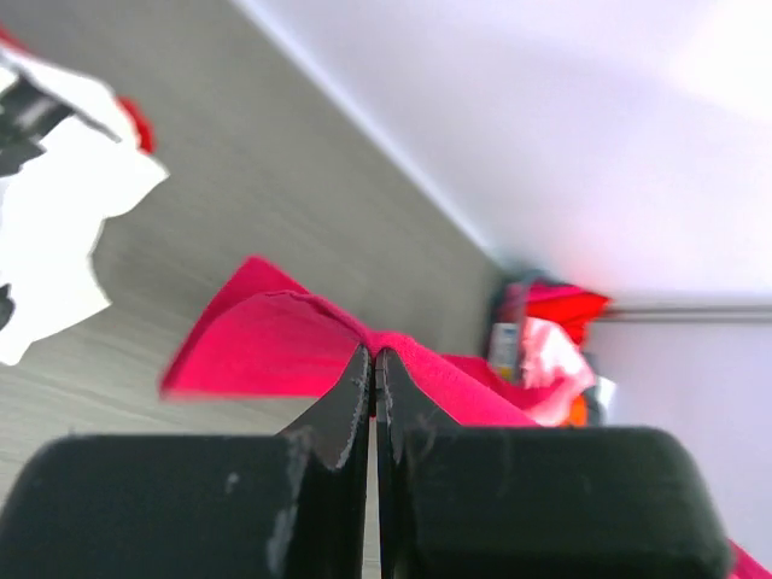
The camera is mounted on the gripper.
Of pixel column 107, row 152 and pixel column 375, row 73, pixel column 107, row 152 is lower.
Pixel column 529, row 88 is 24.0 centimeters above the floor.
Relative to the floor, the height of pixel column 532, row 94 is 23.9 centimeters.
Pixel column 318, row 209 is 0.0 centimeters above the floor.
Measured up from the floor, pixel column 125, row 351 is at 0.0 centimeters.
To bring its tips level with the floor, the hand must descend 40.1 centimeters.
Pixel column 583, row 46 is 31.6 centimeters above the floor.
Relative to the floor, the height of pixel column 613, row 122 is 30.9 centimeters.
